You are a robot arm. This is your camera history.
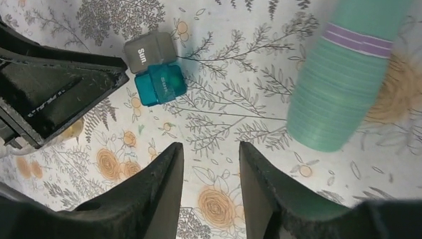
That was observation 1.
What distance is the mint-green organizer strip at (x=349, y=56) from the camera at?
about 15.5 cm
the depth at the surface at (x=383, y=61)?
about 15.7 cm
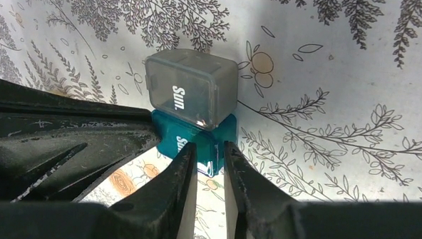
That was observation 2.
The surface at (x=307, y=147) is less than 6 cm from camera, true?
no
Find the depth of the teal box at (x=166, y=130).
about 15.3 cm
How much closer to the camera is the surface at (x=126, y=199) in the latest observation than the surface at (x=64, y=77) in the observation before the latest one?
15.9 cm
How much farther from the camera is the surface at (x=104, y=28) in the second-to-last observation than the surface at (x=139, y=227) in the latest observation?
25.8 cm
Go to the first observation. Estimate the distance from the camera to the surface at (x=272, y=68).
about 22.2 cm
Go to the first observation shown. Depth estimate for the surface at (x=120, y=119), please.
about 32.7 cm
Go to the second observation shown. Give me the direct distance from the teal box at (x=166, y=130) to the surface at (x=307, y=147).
about 6.7 cm
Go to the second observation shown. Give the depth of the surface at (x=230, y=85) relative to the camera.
about 13.5 cm
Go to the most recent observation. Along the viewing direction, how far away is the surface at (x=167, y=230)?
about 6.3 cm
